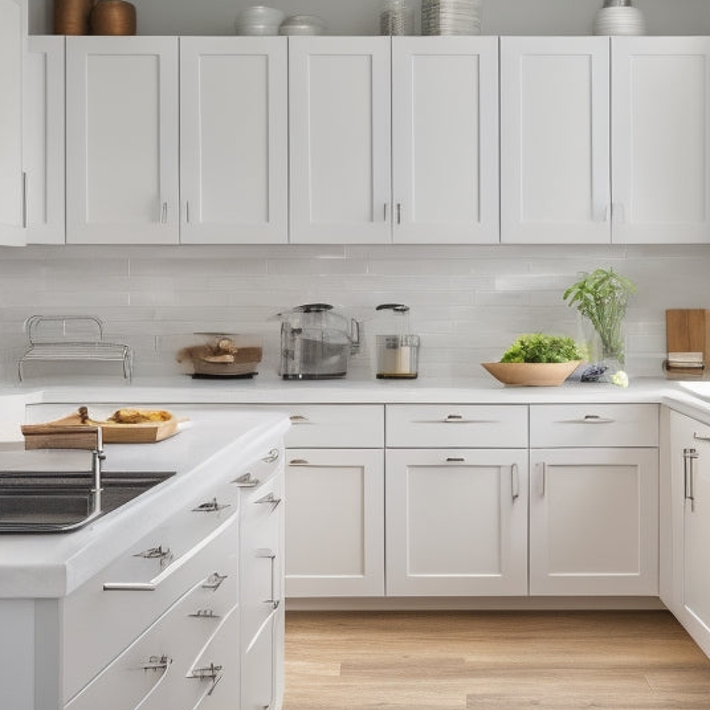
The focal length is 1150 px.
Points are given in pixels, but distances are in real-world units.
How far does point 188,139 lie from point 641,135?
1.83m

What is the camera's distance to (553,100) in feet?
15.2

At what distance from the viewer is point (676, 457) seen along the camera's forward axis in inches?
159

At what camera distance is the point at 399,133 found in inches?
183

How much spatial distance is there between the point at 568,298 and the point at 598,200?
0.48 m

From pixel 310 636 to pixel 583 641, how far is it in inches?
39.3

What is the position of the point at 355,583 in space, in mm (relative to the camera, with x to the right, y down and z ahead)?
(2, 873, 4362)

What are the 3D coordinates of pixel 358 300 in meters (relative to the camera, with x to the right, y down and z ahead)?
(0.02, -0.24, 5.05)

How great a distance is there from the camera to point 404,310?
472 cm

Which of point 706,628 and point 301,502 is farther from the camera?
point 301,502

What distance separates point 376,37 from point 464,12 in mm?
390

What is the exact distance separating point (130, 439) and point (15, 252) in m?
2.82

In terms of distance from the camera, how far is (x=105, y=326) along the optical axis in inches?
201

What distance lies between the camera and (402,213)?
15.3ft

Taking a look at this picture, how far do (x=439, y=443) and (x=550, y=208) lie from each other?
1099mm

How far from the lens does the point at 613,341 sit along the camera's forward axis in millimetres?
4760

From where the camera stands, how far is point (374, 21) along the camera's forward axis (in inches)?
198

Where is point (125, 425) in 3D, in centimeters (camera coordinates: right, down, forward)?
(-50, 16, 253)

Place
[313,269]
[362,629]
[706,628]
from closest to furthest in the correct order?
[706,628]
[362,629]
[313,269]

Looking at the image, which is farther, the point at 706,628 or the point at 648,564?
the point at 648,564

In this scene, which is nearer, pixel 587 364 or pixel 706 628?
pixel 706 628

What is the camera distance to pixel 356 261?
5.04 metres

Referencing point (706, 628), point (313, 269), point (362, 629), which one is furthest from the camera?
point (313, 269)
